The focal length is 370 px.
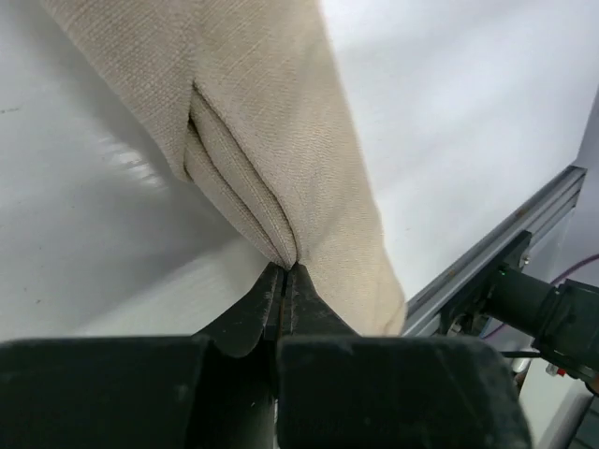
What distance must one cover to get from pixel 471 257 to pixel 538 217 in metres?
0.187

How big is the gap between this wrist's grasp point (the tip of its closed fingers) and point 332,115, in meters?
0.072

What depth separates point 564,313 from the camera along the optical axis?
1.160 ft

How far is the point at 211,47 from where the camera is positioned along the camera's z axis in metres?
0.118

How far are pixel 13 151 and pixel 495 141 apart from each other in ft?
1.113

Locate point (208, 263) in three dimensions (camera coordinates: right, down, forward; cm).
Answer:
(-4.2, 1.5, 16.5)

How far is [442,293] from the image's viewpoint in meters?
0.360

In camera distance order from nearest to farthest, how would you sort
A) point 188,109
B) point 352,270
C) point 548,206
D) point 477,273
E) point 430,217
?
1. point 188,109
2. point 352,270
3. point 430,217
4. point 477,273
5. point 548,206

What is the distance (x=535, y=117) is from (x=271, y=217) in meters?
0.357

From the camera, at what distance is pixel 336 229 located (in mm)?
168

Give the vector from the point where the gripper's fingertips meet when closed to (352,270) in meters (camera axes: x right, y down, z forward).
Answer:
(0.031, 0.004, 0.031)

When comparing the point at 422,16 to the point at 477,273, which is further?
the point at 477,273

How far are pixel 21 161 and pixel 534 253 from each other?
61.5 cm

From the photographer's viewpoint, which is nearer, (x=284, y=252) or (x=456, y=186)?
(x=284, y=252)

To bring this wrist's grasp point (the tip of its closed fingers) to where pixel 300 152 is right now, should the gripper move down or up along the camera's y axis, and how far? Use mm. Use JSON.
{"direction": "up", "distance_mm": 47}

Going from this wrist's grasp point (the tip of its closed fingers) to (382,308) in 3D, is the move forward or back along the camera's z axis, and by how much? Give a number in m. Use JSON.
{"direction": "forward", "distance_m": 0.070}

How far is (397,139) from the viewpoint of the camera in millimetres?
225

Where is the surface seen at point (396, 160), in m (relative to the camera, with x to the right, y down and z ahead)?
(0.060, -0.044, 0.232)

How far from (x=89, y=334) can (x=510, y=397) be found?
0.150 metres

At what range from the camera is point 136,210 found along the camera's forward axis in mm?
135

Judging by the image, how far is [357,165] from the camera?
17.9 cm

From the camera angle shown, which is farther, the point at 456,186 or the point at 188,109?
the point at 456,186

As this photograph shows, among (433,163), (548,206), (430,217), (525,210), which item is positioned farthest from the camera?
(548,206)

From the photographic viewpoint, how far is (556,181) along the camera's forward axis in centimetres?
50.3

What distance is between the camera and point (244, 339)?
0.074 m

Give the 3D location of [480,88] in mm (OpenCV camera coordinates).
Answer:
(134, -106, 272)

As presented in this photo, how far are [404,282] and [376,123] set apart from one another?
145 millimetres
